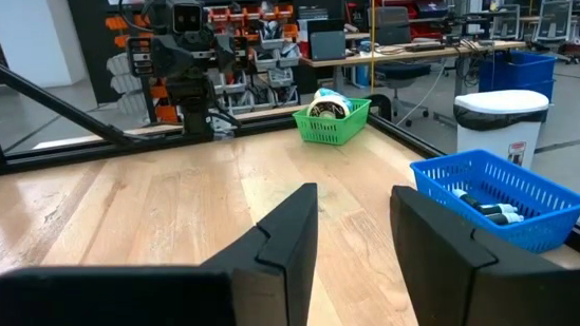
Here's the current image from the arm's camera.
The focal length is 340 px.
To face the small bottle seen at (502, 216) head-on, the hand should translate 187 mm right and 154 mm down.
Relative to the end effector, the blue basket seen at (476, 172) falls on the right.
The approach-axis offset between the TCP and the blue basket seen at (476, 172) is 310 mm.
